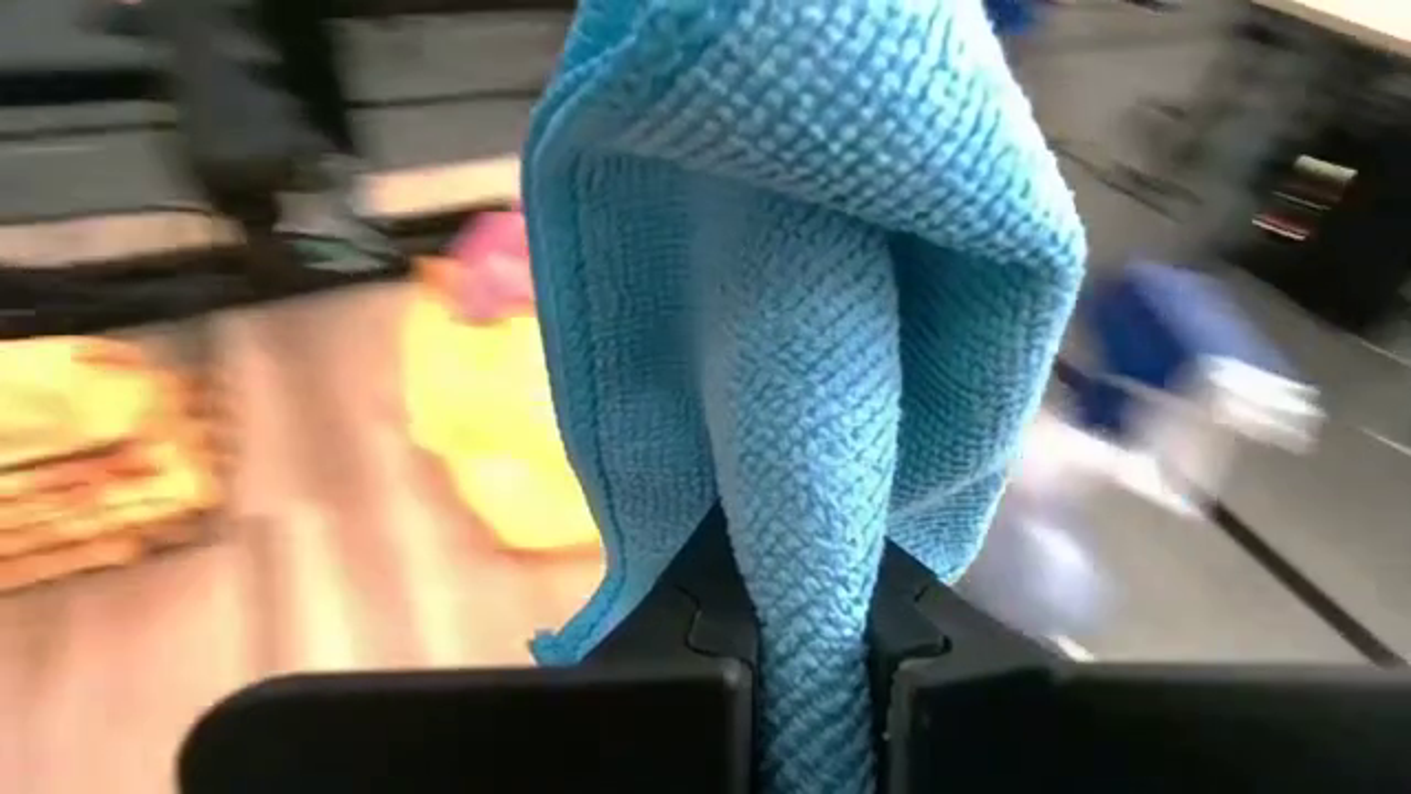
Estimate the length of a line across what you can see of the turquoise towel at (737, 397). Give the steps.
Real size: about 7.1 cm
Edge pixels: (554, 397), (1037, 397)
Size in the image = 1037 - 554 = 483 px
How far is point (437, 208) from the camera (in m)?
0.702
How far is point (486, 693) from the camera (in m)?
0.035
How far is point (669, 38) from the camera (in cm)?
6.8
